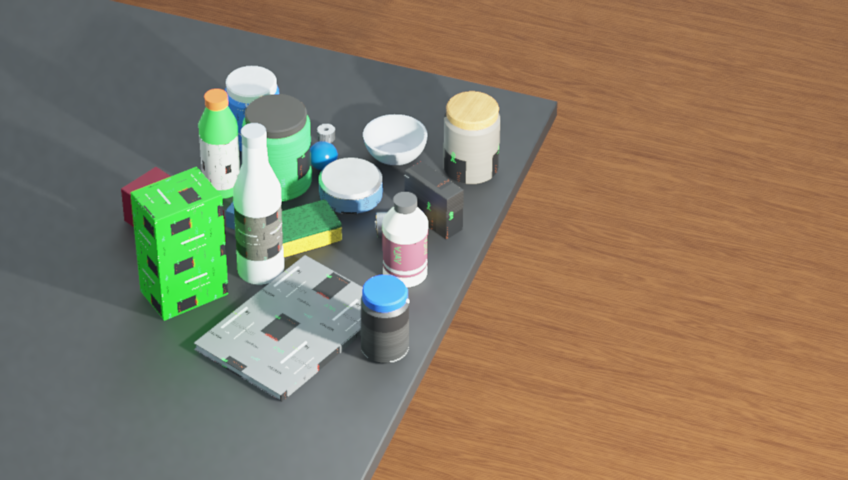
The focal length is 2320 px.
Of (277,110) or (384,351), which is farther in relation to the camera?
(277,110)

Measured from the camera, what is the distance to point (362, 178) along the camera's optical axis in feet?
10.20

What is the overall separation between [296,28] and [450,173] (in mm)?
1377

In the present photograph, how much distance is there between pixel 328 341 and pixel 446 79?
576 mm

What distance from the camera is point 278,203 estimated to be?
2.94m

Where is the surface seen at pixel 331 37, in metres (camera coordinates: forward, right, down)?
(4.442, -0.177, -0.389)

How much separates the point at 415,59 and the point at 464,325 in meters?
0.73

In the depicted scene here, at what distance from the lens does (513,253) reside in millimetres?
3981

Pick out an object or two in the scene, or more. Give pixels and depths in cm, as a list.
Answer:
- bottle [257,212]: 292.0 cm
- bowl [395,139]: 321.6 cm

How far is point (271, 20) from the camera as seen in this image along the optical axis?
448.1cm

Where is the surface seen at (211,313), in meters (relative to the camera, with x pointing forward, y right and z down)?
(2.960, -0.272, 0.094)

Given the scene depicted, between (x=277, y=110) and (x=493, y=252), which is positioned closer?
(x=277, y=110)

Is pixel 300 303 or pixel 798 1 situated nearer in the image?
pixel 300 303

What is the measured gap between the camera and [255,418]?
2821mm

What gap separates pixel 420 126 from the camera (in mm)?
3193

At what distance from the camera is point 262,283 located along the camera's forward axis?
300.1cm

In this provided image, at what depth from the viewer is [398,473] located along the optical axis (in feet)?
11.80

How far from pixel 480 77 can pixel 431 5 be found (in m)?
0.25
